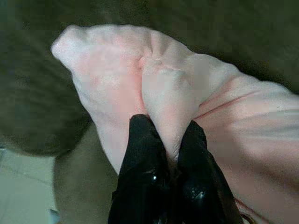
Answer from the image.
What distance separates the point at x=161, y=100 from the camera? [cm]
7
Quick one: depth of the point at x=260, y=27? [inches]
9
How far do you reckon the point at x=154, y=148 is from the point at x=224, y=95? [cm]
10
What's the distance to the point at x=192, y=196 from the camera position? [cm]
6
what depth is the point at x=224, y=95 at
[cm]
14
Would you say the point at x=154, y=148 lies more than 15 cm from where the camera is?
no
